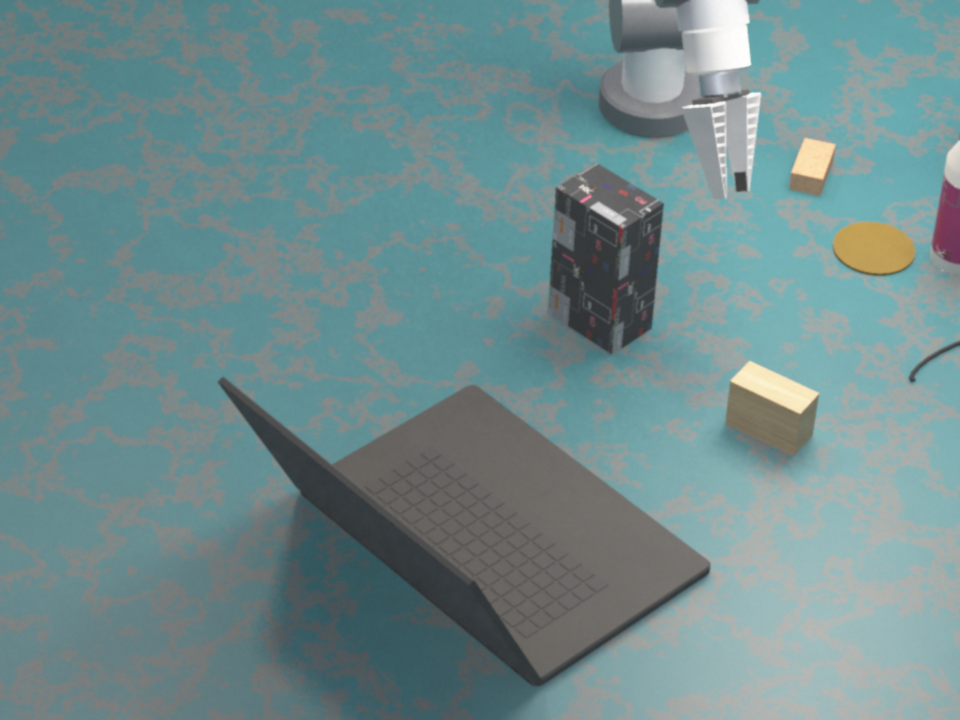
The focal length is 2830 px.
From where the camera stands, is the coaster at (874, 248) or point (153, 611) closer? point (153, 611)
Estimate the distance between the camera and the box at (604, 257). 3.01 meters
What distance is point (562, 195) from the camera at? 3.01 meters
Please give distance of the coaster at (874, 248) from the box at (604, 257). 0.39 meters
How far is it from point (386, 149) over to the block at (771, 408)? 0.65 meters
